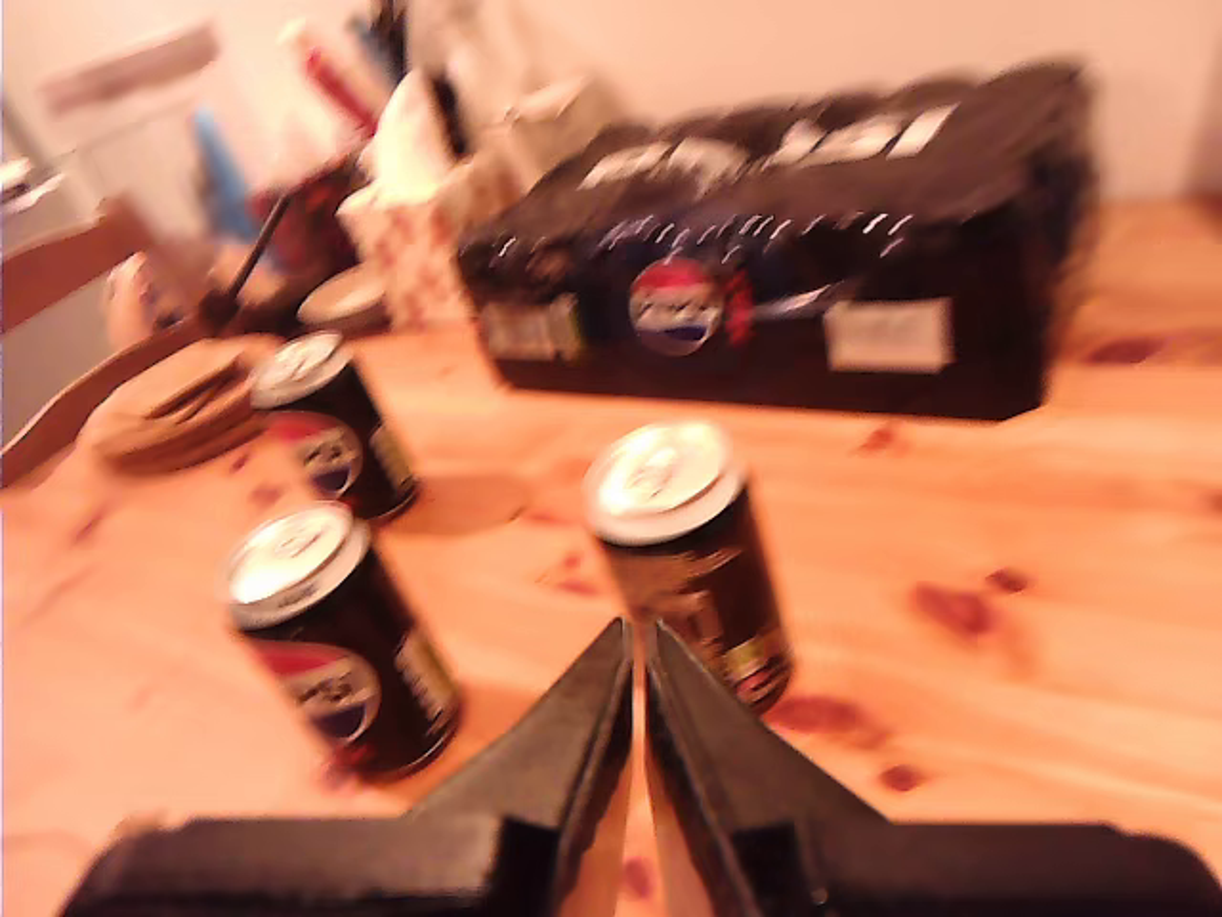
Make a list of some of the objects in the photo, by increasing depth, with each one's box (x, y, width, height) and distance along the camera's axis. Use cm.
- black pepsi can: [227, 502, 233, 277], 32.7 cm
- black pepsi multipack: [458, 63, 640, 355], 42.6 cm
- black pepsi can: [252, 332, 166, 188], 49.7 cm
- tissue box: [338, 153, 183, 176], 74.9 cm
- wooden chair: [0, 199, 202, 288], 83.6 cm

